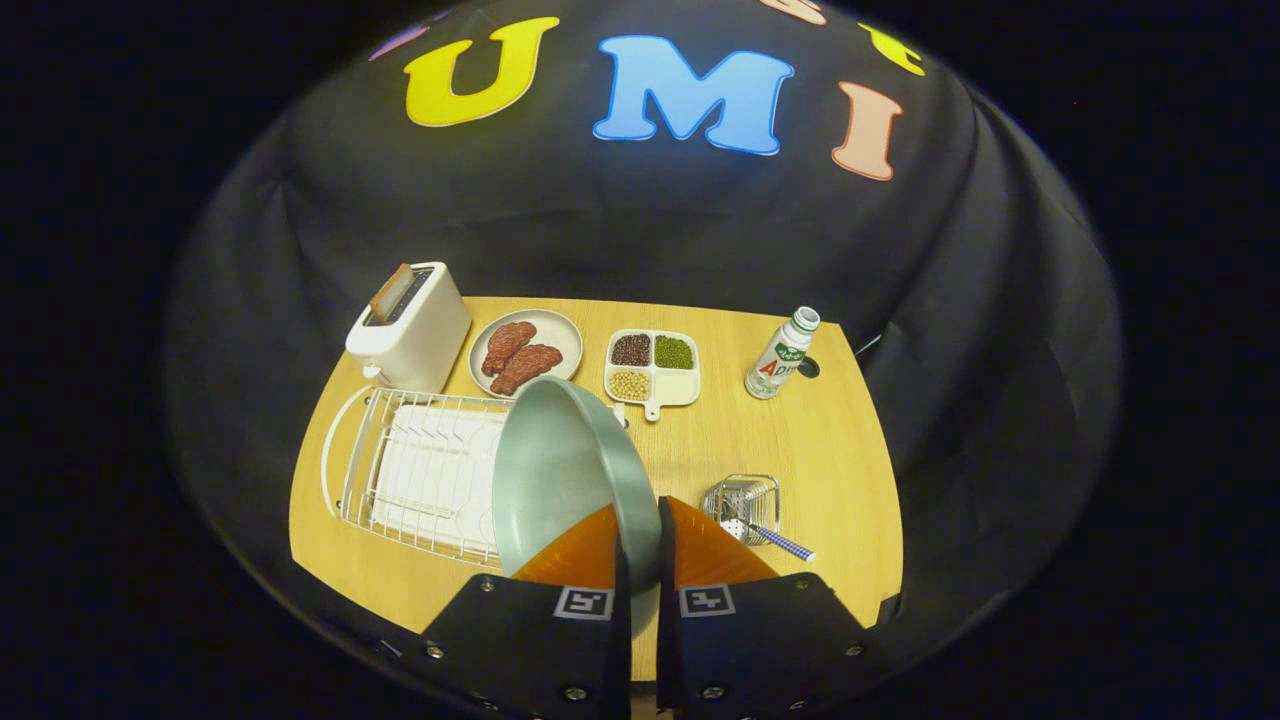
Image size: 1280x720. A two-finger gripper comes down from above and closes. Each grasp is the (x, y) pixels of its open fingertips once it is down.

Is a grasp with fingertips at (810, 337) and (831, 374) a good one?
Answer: No

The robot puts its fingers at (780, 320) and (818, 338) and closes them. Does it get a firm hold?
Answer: Yes

